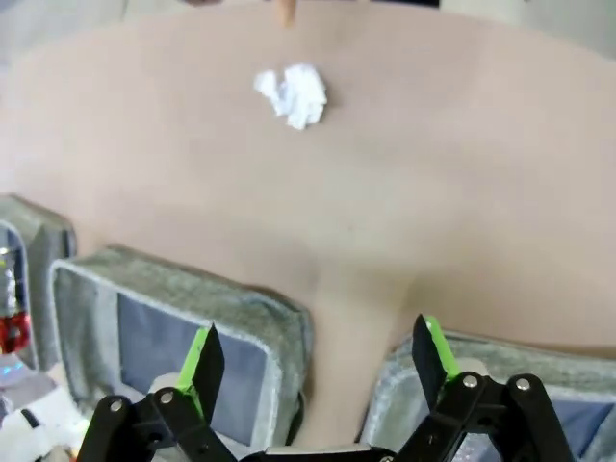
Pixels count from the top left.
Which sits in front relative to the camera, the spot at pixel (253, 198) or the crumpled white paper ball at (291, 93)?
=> The crumpled white paper ball at (291, 93) is nearer the lens.
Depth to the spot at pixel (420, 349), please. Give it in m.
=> Estimated at 0.128 m.
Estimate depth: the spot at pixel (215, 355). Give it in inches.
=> Looks like 5.0 in.
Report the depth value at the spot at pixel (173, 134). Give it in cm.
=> 34.2 cm or so.
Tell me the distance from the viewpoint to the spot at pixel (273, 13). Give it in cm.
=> 29.0 cm from the camera.
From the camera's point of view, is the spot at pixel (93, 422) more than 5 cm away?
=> yes
